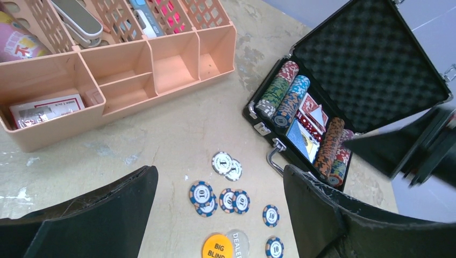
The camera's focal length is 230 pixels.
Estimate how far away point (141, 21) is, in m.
0.361
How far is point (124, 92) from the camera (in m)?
0.321
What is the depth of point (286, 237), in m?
0.438
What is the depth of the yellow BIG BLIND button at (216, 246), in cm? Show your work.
Real span ≈ 4.6 cm
Endpoints: (203, 246), (232, 246)
Span in the image = 232 − 203 = 29 px
Distance = focal length × real span ÷ span in the image = 230 × 4.6 ÷ 29 = 36.5 cm
